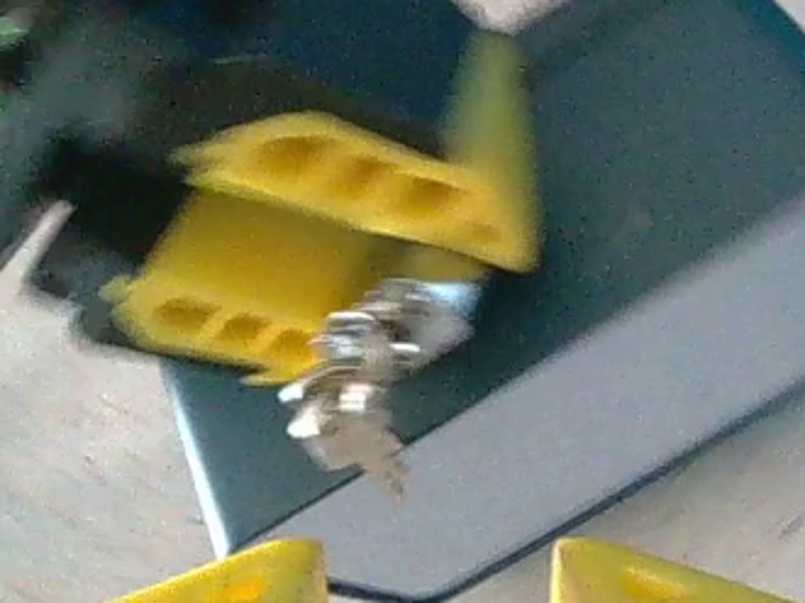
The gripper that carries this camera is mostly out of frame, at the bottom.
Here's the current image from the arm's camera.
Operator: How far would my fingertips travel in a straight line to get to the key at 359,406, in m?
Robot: 0.084
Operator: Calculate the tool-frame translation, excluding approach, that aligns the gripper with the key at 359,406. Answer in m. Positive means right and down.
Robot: [-0.013, 0.034]
